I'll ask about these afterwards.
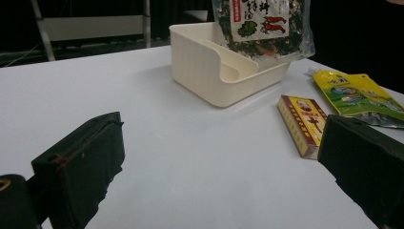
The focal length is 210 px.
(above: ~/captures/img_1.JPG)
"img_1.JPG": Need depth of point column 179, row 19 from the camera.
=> 247.9 cm.
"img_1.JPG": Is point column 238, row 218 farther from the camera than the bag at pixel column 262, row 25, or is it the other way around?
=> The bag at pixel column 262, row 25.
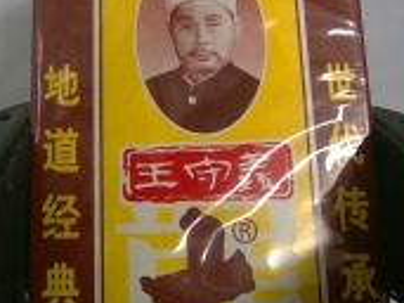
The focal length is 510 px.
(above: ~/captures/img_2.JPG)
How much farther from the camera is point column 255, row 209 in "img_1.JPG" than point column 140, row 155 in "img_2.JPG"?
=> 11.7 cm.
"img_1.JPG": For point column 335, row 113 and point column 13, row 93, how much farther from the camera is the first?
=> 8.5 cm.
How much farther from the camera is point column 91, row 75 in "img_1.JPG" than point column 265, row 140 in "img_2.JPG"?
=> 27.2 cm.
